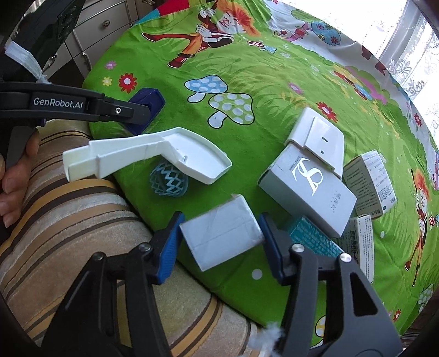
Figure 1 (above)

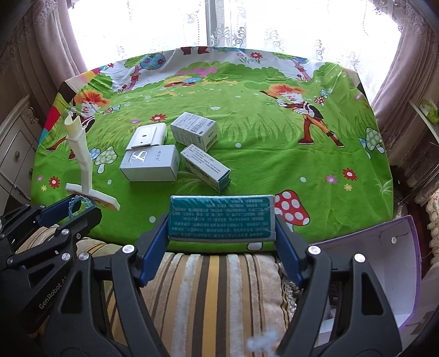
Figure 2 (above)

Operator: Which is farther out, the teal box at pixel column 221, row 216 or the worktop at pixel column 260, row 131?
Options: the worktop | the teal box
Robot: the worktop
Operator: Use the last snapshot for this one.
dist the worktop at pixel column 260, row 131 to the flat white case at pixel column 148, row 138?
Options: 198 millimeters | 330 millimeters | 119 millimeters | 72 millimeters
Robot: 198 millimeters
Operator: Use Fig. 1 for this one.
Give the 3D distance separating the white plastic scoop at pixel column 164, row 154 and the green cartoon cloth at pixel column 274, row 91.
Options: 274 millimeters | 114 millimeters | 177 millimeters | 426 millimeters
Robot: 177 millimeters
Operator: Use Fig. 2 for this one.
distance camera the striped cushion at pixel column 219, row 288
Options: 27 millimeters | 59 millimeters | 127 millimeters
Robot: 127 millimeters
